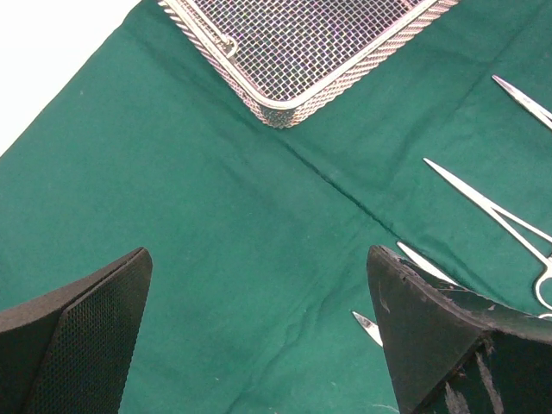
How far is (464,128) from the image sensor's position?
32.3 cm

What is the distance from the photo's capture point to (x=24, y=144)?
337 millimetres

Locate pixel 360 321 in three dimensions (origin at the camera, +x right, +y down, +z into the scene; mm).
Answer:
(67, 91, 300)

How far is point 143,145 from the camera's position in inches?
13.05

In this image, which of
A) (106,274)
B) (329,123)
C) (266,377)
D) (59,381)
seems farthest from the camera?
(329,123)

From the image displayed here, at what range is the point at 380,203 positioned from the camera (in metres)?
0.31

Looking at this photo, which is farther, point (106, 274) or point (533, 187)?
point (533, 187)

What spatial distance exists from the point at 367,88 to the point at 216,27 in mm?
150

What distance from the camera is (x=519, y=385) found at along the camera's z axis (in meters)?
0.07

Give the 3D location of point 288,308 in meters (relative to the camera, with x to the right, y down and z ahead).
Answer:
(0.010, 0.082, 0.304)

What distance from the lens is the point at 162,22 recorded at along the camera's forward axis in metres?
0.35

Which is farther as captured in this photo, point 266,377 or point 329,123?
point 329,123

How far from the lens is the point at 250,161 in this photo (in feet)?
1.06

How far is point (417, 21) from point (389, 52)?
3.2 centimetres

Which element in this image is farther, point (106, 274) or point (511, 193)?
point (511, 193)

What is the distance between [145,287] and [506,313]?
11.5 centimetres

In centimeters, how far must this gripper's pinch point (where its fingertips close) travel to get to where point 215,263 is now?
17.1

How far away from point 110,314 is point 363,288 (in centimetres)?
23.4

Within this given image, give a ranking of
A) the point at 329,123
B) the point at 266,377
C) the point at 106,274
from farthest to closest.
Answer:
the point at 329,123, the point at 266,377, the point at 106,274

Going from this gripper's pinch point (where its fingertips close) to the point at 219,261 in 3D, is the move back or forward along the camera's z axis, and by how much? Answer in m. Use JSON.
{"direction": "forward", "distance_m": 0.163}

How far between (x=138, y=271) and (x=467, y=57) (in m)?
0.33

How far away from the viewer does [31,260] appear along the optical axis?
31.8cm

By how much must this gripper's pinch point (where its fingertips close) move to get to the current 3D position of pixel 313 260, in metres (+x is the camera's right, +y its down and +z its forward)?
(0.037, 0.024, 0.161)

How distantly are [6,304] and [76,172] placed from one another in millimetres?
130

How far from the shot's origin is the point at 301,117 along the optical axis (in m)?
0.31

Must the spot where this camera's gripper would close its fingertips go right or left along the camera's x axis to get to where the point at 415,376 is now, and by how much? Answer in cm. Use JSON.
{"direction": "right", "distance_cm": 4.6}

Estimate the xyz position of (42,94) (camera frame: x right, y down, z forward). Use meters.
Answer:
(-0.225, -0.109, 0.346)
